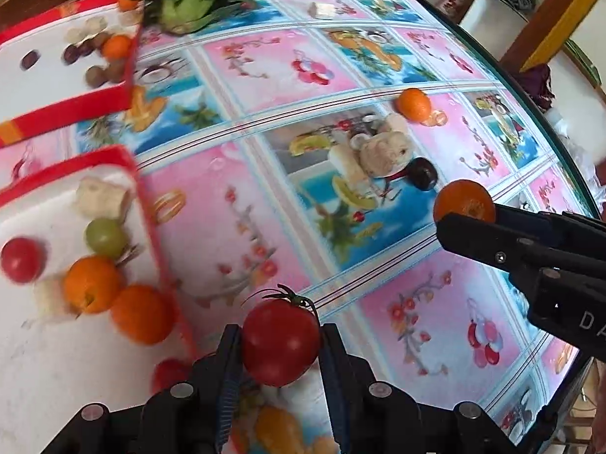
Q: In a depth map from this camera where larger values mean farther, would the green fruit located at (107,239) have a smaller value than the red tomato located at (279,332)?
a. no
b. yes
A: a.
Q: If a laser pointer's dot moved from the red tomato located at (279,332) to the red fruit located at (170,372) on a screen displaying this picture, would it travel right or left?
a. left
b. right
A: a.
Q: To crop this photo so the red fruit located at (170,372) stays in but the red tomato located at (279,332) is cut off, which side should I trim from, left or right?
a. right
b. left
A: a.
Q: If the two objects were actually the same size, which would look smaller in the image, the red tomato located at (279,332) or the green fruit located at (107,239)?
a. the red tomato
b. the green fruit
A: b.
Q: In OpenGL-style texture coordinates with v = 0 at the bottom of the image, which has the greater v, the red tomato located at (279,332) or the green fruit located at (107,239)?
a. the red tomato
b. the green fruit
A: b.
